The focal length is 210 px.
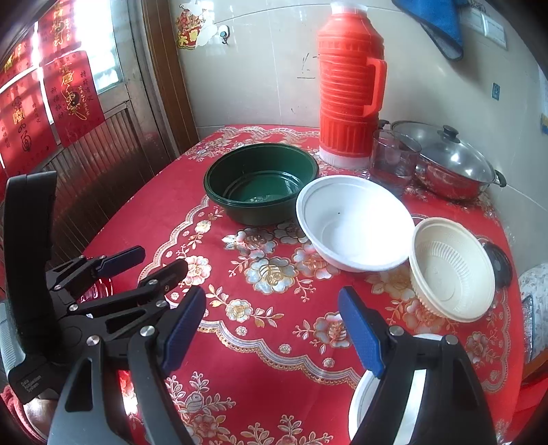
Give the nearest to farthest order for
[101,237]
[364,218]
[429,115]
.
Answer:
[364,218] < [101,237] < [429,115]

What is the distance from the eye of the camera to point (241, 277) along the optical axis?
0.838ft

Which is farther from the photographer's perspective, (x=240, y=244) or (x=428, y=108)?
(x=428, y=108)

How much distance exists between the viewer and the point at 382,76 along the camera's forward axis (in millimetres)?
223

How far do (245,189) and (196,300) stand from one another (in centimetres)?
29.5

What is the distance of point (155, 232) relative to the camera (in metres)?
0.328

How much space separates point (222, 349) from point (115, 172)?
25.53 inches

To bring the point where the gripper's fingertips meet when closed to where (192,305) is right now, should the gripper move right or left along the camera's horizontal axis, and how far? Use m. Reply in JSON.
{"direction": "left", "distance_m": 0.041}

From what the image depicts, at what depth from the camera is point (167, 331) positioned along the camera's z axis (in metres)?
0.073

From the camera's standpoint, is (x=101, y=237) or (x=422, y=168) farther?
(x=101, y=237)

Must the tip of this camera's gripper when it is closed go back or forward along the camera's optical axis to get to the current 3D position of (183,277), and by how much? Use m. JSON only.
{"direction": "forward", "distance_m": 0.031}

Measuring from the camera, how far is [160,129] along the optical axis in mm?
634

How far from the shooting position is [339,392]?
0.152m

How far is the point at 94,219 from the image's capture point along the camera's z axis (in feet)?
1.612

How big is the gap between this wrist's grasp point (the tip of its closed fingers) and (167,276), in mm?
81

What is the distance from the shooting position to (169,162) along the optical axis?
0.730 m

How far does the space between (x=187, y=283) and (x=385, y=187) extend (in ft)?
1.093

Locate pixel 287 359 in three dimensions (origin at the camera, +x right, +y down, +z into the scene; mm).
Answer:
(16, 130, 184)

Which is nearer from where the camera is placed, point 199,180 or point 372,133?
point 372,133

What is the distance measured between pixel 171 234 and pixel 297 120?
1.606 ft

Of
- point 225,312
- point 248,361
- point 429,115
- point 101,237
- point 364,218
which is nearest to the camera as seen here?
point 248,361

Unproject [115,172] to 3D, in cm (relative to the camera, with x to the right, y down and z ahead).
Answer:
(-50.9, -19.2, 53.0)

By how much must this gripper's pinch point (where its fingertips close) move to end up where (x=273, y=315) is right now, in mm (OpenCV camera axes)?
(0, 56, 90)

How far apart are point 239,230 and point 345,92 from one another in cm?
29.3

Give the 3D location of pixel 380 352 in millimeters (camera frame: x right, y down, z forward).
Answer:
(42, 47, 64)

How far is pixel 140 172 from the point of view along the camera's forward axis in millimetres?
624

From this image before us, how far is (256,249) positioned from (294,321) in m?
0.111
